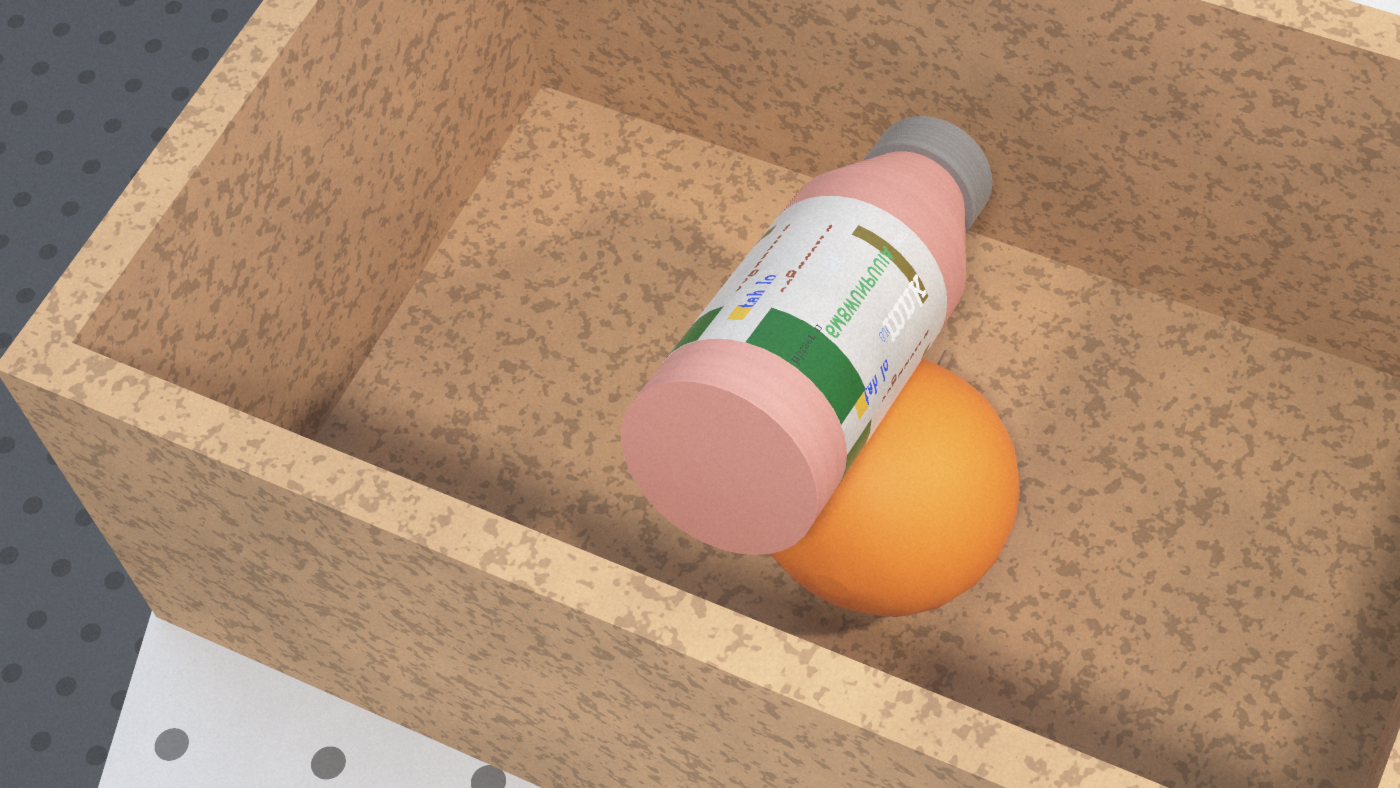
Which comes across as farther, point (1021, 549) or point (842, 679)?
point (1021, 549)

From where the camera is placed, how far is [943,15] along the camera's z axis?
0.555 m

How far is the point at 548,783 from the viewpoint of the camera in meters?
0.549

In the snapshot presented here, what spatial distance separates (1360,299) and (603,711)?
0.725ft

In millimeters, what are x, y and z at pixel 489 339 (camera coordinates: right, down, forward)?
(-56, -15, 620)

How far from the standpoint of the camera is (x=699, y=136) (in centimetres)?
64.8

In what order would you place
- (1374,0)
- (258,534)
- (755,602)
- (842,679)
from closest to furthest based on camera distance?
(842,679), (258,534), (755,602), (1374,0)

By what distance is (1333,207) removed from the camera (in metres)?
0.547

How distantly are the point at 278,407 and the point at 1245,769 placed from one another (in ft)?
0.828

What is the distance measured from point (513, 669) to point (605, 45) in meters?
0.209

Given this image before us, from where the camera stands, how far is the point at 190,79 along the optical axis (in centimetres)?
187.4

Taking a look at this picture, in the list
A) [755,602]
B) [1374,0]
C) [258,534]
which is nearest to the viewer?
[258,534]

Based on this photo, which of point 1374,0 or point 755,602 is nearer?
point 755,602

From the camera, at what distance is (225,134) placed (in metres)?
0.515

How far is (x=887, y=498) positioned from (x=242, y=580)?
0.148 m

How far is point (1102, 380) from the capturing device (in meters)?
0.597

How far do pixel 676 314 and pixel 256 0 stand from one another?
1377mm

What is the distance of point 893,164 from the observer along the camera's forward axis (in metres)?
0.525

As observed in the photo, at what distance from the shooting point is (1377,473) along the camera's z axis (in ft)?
1.891

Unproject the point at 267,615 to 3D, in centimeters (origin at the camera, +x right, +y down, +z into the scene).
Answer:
(-10.1, 5.2, 54.2)

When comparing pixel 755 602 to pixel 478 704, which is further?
pixel 755 602

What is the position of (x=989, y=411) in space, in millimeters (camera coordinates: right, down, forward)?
(67, 4, 537)

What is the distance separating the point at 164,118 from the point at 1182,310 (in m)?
1.382
